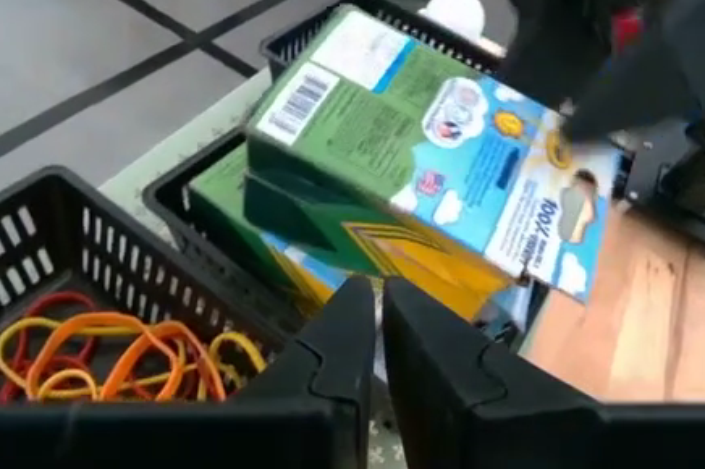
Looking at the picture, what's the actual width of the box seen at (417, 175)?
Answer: 8.2 centimeters
